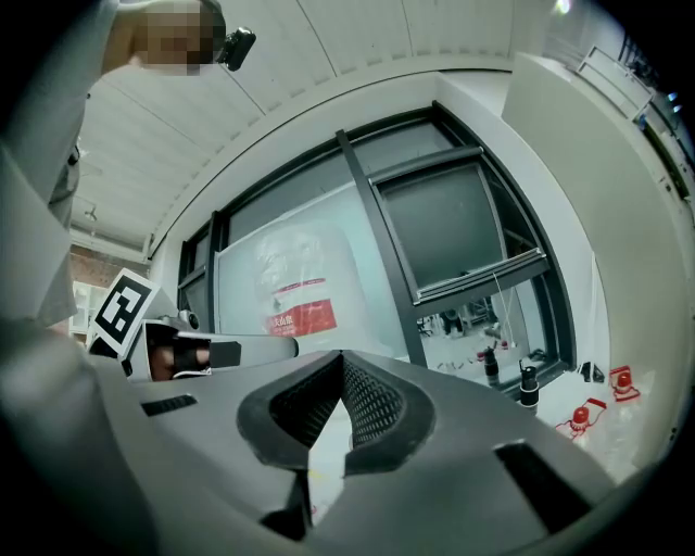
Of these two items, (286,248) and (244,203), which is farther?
(244,203)

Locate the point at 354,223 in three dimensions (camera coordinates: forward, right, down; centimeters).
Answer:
(105.6, 6.5, -33.7)

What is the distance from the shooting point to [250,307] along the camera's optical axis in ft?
4.035

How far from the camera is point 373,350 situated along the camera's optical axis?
1.045ft

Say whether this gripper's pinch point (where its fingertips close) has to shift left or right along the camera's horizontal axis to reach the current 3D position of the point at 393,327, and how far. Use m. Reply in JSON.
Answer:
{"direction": "right", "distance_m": 0.273}

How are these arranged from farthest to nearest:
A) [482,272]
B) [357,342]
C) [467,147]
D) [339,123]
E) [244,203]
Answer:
[244,203], [339,123], [467,147], [482,272], [357,342]

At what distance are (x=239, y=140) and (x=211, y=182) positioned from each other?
0.538m

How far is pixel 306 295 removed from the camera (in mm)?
302

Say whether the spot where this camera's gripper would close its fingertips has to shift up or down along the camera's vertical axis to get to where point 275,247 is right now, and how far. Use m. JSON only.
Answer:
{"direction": "up", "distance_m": 0.112}

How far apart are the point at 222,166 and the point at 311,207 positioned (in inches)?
44.49

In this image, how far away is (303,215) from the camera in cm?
122.7

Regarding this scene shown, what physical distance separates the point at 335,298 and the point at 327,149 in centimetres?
159.0

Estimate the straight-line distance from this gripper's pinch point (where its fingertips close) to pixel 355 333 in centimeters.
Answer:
20.8

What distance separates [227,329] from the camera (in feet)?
4.256

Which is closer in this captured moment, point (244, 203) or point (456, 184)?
point (456, 184)

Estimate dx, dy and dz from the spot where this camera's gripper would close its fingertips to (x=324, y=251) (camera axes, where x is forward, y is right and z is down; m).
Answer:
(0.233, -0.036, -0.101)

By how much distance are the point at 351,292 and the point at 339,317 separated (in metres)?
0.062

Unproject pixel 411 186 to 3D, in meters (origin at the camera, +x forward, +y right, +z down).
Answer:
(1.016, 0.461, -0.612)

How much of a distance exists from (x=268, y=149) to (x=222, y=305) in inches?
61.16

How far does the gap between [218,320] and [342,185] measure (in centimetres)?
168.1

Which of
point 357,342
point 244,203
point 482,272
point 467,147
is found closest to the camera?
point 357,342

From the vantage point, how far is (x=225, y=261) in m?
1.494

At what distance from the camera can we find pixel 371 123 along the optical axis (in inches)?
45.49

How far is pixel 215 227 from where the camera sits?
1617 mm

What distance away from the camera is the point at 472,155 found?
79.3 cm

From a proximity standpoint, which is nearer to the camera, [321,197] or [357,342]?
[357,342]

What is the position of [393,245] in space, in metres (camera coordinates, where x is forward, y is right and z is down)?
(0.852, 0.262, -0.151)
